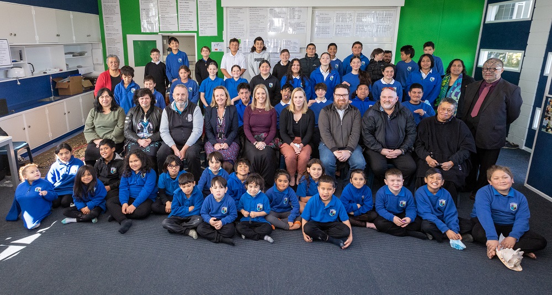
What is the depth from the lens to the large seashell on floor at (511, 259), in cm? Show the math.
Edge pixels: (495, 252), (523, 252)
Real size across the view ≈ 21.7 cm
Size in the image = 523 − 495 = 28 px
Focal length ≈ 350 px
Distance = focal length × real size ÷ size in the image = 350 × 21.7 ÷ 28 = 271.2 cm
